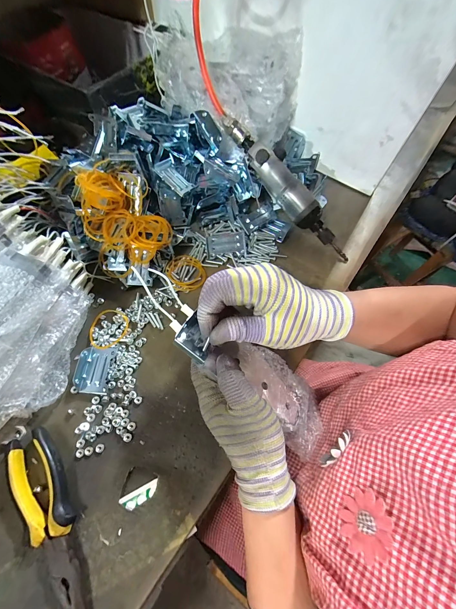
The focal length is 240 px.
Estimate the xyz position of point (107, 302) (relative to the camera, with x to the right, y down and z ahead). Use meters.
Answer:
(-0.178, 0.001, 0.345)

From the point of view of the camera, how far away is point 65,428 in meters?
0.258

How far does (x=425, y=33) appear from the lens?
32.3cm

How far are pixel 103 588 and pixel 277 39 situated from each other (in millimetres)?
668

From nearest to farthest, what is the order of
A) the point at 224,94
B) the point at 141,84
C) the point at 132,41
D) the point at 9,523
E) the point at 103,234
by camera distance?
the point at 9,523 < the point at 103,234 < the point at 224,94 < the point at 141,84 < the point at 132,41

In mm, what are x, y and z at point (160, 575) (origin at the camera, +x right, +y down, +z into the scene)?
(-64, 255, 200)

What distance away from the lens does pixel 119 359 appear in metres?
0.299

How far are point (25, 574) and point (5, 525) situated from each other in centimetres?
5.0

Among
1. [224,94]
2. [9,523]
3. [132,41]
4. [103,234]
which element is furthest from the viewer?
[132,41]

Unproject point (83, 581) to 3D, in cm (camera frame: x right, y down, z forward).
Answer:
(-13.5, 25.9, 19.2)

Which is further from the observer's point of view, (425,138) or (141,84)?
(425,138)

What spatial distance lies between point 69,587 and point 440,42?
2.212ft

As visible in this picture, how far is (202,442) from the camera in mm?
261

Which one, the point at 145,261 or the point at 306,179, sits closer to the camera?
the point at 145,261

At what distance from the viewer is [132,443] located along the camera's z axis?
0.833 ft

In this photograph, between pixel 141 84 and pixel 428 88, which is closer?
pixel 428 88

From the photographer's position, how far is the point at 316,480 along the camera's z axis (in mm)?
206

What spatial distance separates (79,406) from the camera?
10.75 inches

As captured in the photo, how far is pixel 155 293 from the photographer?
34.9 cm

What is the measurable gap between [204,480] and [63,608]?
0.156 metres

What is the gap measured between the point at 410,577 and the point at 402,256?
1.542 meters

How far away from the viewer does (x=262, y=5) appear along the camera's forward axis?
0.368 m

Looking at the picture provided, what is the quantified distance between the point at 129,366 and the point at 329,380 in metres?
0.315
